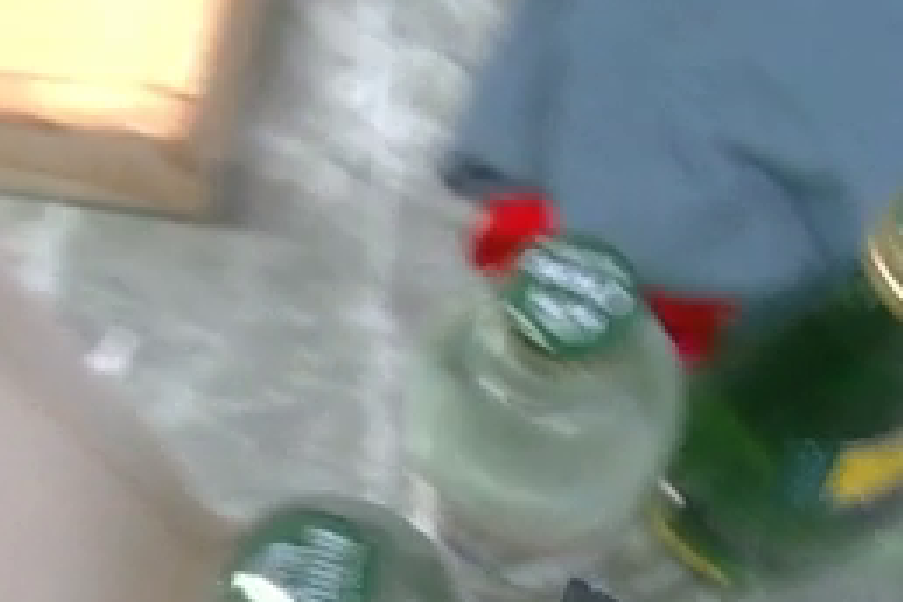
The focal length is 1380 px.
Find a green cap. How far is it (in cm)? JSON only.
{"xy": [572, 285], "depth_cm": 26.4}
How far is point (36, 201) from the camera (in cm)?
47.2
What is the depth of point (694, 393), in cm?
34.6
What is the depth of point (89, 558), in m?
0.328
